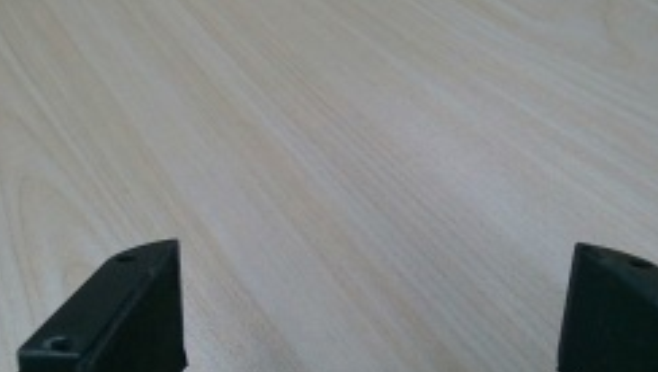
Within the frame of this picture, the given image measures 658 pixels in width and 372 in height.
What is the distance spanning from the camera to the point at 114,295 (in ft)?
0.250

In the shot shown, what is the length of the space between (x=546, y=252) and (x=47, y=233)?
0.137 meters

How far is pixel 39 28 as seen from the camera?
0.236m

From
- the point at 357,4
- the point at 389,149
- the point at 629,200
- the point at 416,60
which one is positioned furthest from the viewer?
the point at 357,4

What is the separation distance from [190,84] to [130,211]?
2.07 inches

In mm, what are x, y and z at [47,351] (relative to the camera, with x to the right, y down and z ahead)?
(-31, 18, 63)

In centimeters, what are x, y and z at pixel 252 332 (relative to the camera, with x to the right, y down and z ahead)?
(-1.9, 3.5, 13.9)

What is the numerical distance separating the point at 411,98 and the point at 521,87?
0.032 meters

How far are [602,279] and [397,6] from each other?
0.471 ft

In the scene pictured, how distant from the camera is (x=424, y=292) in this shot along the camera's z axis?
0.139 meters

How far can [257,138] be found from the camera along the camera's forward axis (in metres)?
0.179

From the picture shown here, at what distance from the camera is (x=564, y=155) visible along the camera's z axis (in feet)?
0.516

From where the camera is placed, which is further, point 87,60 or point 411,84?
point 87,60

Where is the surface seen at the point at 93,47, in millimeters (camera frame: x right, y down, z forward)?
(-89, -52, 223)

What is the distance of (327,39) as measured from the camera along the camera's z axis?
20.3cm

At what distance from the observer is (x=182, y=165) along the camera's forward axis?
17.7 centimetres

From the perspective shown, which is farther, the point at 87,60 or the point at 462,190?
the point at 87,60

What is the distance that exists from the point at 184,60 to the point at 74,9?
68mm

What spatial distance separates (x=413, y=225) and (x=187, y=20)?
0.414ft

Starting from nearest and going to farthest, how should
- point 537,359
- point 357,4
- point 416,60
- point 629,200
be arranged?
1. point 537,359
2. point 629,200
3. point 416,60
4. point 357,4

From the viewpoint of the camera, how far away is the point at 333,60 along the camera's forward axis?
0.196 m

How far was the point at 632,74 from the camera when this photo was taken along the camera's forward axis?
17.2 centimetres

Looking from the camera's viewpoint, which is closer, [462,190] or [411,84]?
[462,190]
